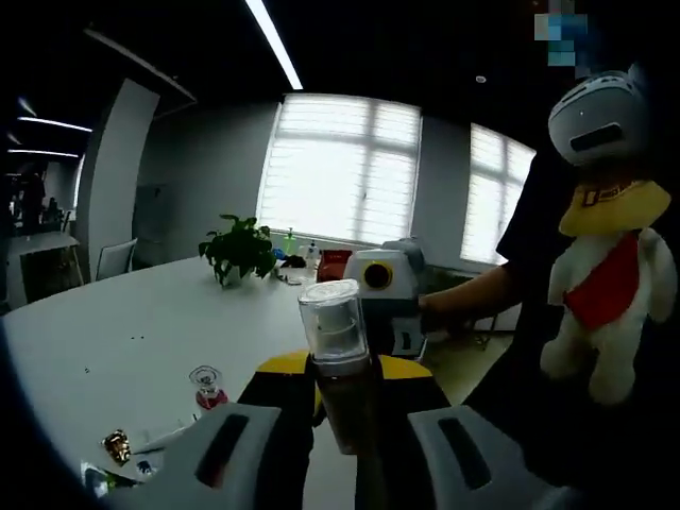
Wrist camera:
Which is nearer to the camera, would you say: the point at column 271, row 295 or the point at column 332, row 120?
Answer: point at column 271, row 295
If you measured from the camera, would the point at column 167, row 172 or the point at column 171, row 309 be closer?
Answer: point at column 171, row 309
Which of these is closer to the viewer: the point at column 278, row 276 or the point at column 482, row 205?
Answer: point at column 278, row 276
